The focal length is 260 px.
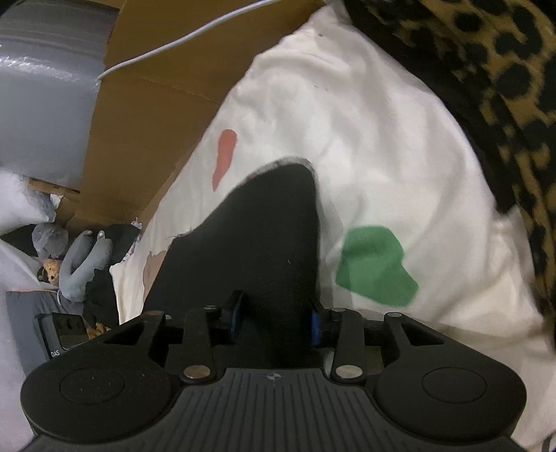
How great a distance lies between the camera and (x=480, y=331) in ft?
0.266

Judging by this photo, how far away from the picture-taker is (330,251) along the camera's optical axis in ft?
0.520

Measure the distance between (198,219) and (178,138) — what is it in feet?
0.793

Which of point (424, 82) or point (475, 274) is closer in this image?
point (475, 274)

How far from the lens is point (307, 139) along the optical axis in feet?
0.644

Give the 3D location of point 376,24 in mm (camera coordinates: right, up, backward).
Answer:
(64, 134, -113)

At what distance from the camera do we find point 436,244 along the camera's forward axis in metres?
0.102

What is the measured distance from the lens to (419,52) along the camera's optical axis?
0.304 ft

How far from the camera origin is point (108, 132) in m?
0.428

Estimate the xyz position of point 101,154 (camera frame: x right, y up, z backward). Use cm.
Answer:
(-40.8, 19.0, -48.8)

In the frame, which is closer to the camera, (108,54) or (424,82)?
(424,82)

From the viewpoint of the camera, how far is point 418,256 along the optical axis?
0.360 ft

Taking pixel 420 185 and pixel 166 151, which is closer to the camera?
pixel 420 185

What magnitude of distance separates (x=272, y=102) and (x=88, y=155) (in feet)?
1.701

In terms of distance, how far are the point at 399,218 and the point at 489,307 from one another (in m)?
0.065

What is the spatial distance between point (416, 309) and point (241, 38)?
0.370m

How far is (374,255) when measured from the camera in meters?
0.132

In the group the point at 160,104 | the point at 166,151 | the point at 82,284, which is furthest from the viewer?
the point at 82,284

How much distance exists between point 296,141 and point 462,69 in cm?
14.9

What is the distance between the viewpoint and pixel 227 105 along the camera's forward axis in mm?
327

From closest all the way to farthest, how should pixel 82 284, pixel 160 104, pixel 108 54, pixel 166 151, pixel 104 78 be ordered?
1. pixel 108 54
2. pixel 104 78
3. pixel 160 104
4. pixel 166 151
5. pixel 82 284

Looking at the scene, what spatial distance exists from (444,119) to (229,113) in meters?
0.287

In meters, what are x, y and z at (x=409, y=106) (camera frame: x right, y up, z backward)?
(0.074, 0.071, -0.117)
